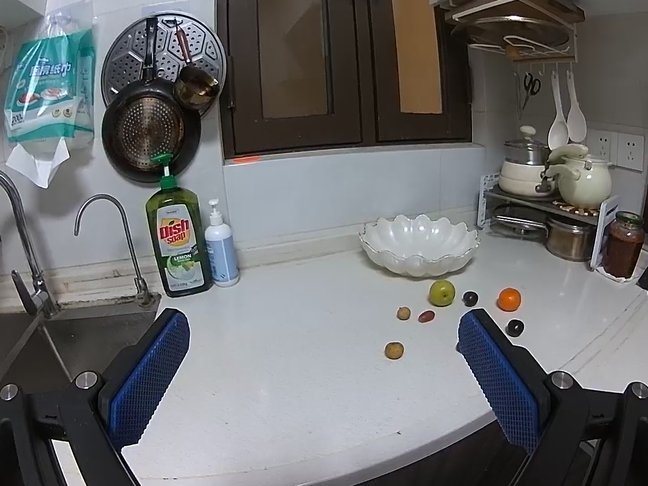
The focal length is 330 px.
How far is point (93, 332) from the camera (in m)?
0.527
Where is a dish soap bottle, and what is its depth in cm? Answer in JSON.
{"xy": [177, 239], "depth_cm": 60.6}
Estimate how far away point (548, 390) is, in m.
0.061
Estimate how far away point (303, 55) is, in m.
0.774
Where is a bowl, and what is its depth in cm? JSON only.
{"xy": [419, 244], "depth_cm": 82.3}
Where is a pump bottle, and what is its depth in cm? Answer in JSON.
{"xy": [221, 244], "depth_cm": 65.2}
